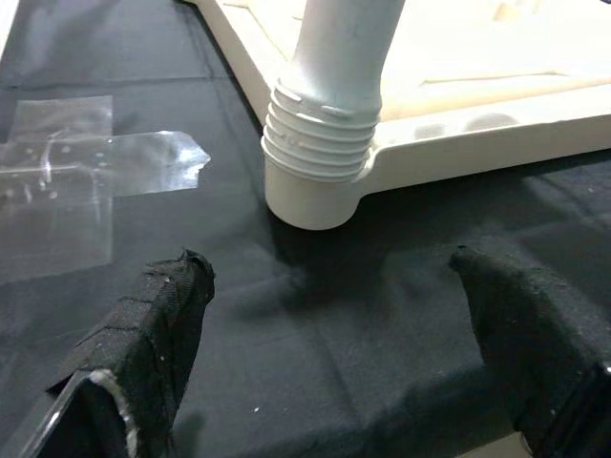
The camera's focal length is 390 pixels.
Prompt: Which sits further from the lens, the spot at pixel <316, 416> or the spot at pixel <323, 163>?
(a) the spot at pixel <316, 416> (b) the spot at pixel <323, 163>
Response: b

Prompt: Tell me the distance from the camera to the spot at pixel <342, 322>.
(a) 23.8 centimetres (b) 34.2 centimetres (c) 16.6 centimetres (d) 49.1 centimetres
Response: c

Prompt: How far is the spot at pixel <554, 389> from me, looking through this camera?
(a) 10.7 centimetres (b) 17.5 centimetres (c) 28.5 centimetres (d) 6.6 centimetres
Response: d

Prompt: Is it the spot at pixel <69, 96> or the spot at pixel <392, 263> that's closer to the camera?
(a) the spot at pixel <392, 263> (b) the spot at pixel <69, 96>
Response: a

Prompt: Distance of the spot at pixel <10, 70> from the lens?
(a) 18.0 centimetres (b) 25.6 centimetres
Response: b

